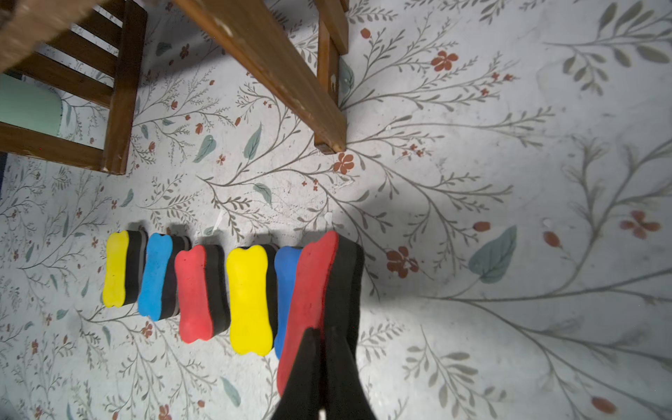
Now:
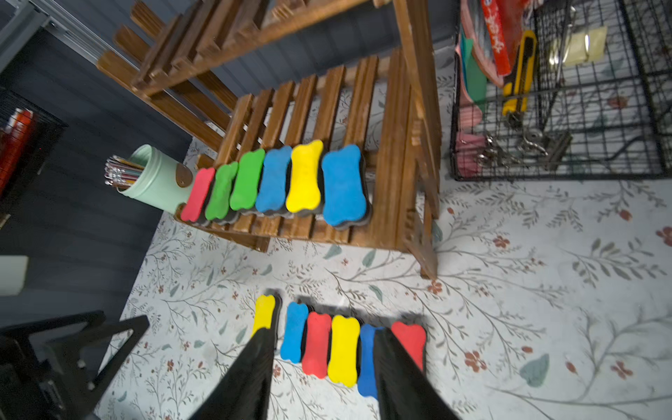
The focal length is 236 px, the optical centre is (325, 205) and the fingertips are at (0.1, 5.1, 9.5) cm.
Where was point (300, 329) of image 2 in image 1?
[162, 272]
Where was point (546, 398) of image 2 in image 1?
[510, 296]
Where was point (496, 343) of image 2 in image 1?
[434, 228]
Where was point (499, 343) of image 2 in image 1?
[439, 226]
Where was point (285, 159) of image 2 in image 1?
out of view
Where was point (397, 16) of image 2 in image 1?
out of view
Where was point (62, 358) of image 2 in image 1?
out of view
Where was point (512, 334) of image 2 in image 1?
[458, 208]
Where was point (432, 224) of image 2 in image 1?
[335, 66]
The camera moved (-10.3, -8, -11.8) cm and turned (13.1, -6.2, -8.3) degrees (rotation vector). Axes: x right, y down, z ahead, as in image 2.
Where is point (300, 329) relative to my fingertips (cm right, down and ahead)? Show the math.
Same point in image 1: (162, 272)
Lens distortion: small
Corrected for the turn = (162, 272) rotated by (-13.1, 6.2, 8.3) degrees = (174, 304)
Disparity in x = 174 - 300 = -126 px
Pixels from centre = 174 - 325 = -151 px
Depth = (focal length × move right - pixels from centre × move ahead) / disparity = (236 × (-10.3) - (-151) × (-11.8)) / (-126) = (-2430.8 - 1781.8) / (-126) = -4212.6 / (-126) = 33.4 cm
Right of the camera ≈ -3.5 cm
Down from the camera ≈ 16.3 cm
From the fingertips = (right, down, depth) - fingertips = (-3.5, 16.3, 33.4) - (0.1, 5.1, 9.5) = (-3.6, 11.2, 23.9) cm
Between the fingers? no
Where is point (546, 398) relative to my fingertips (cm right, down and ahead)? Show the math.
Same point in image 1: (510, 296)
Lens distortion: small
Corrected for the turn = (510, 296) rotated by (-13.1, 6.2, 8.3) degrees = (565, 417)
Disparity in x = 565 - 546 = 19 px
Pixels from centre = 565 - 325 = 240 px
Depth = (focal length × move right - pixels from centre × move ahead) / disparity = (236 × (-10.3) - 240 × (-11.8)) / 19 = (-2430.8 - (-2832)) / 19 = 401.2 / 19 = 21.1 cm
Right of the camera ≈ 19.9 cm
Down from the camera ≈ 16.1 cm
From the fingertips = (right, down, depth) - fingertips = (19.9, 16.1, 21.1) - (0.1, 5.1, 9.5) = (19.8, 11.0, 11.6) cm
Between the fingers? no
